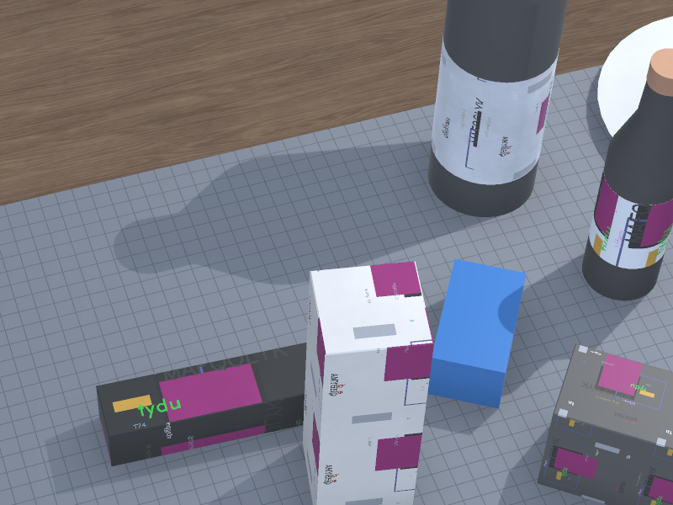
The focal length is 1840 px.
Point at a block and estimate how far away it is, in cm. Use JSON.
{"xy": [476, 333], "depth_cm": 135.0}
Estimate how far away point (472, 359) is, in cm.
133.5
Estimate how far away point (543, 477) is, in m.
1.32
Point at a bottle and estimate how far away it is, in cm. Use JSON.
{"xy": [635, 194], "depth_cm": 133.8}
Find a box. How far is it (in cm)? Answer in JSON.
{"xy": [365, 384], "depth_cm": 117.2}
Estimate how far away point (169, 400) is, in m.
1.31
